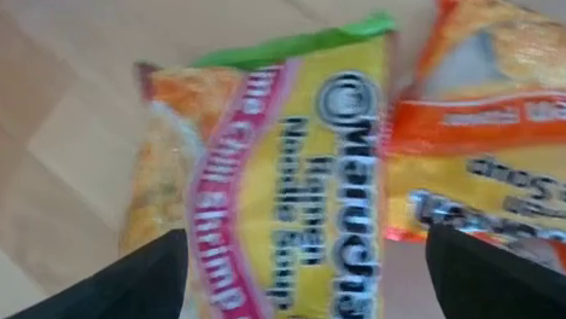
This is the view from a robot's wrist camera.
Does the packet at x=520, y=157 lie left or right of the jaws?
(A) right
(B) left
A

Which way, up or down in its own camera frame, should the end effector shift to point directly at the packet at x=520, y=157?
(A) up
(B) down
A

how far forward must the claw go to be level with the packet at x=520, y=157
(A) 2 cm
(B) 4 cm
B

